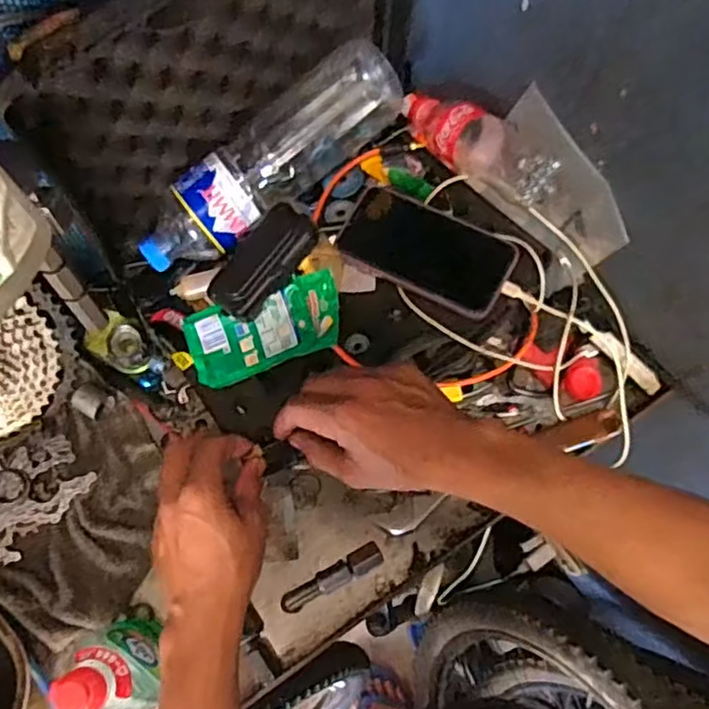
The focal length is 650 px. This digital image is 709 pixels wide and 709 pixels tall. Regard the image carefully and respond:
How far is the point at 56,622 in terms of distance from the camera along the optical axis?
0.542m

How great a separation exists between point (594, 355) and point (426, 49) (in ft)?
1.109

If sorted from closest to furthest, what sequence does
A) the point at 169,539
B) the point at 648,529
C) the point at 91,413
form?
the point at 648,529
the point at 169,539
the point at 91,413

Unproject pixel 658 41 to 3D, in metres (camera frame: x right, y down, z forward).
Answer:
(0.204, -0.209, 0.462)

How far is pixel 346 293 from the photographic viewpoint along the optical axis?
607 mm

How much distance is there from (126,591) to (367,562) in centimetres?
21.5

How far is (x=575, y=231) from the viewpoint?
2.037 ft

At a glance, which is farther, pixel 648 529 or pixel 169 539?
pixel 169 539

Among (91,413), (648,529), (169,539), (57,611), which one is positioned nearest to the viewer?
(648,529)

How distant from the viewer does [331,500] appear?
23.59 inches

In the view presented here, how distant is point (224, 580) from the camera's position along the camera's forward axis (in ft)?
1.394

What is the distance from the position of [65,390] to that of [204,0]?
14.09 inches

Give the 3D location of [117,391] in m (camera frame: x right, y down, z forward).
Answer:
(-0.231, 0.038, 0.626)

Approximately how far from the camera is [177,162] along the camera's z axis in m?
0.589

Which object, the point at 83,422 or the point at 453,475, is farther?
the point at 83,422

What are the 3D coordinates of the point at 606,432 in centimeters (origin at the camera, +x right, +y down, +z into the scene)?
(22.7, 7.3, 59.8)

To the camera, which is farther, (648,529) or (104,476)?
(104,476)

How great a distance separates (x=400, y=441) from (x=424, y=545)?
0.570ft

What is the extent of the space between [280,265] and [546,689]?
77.1 cm

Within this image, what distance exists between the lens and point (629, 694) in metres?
0.763

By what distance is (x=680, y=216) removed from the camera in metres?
0.525

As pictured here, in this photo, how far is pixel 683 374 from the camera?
615mm

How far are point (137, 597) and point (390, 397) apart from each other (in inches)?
11.97
